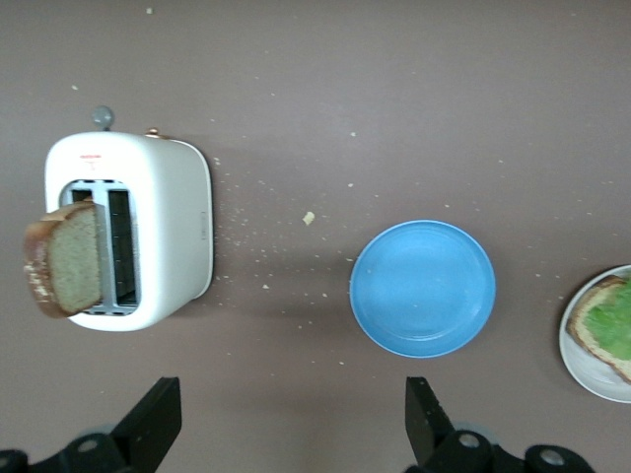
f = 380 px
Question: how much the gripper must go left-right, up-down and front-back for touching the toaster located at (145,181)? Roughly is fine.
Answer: Estimate: 7 inches left, 4 inches up and 10 inches forward.

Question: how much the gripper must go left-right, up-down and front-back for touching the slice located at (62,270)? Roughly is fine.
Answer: Estimate: 9 inches left, 1 inch up and 8 inches forward.

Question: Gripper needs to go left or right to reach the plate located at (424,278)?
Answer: Right, no doubt.

